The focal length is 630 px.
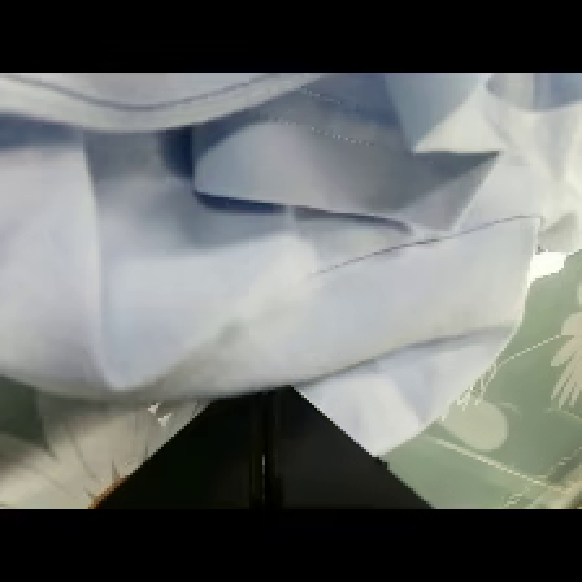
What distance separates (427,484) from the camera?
0.303 m

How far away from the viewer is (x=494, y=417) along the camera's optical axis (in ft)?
1.058

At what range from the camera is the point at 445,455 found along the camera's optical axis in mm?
302

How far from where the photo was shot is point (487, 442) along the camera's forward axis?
0.327 meters

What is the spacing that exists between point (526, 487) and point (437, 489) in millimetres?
110

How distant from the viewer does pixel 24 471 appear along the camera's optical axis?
14.7 centimetres

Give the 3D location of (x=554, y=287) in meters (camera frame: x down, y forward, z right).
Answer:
(-0.007, 0.312, 0.142)

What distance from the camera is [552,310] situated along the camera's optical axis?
32.3 cm

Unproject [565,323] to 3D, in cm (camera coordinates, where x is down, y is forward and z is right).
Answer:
(1.2, 34.1, 16.1)

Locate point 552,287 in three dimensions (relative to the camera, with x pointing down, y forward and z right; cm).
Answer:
(-0.7, 31.1, 14.0)

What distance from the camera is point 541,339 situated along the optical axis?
0.327 m

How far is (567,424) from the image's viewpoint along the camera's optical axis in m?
0.405

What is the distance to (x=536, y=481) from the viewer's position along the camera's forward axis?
0.398 meters
